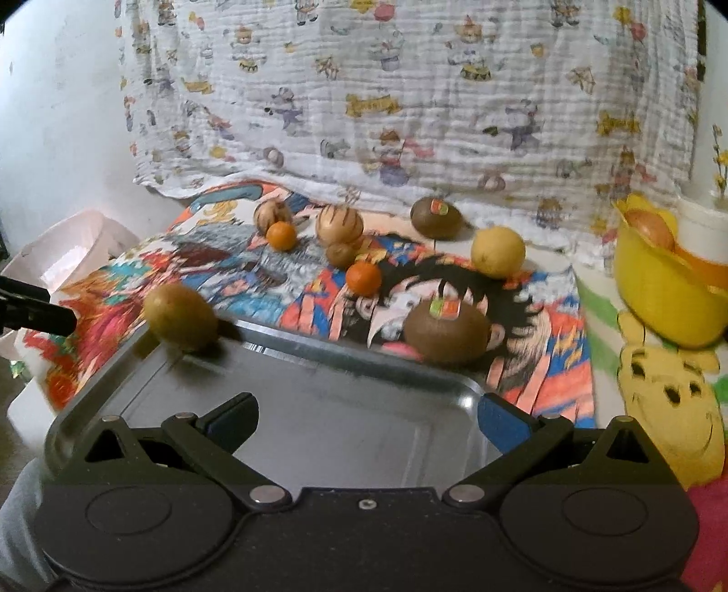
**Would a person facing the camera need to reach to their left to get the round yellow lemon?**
yes

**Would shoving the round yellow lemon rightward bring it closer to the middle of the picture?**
no

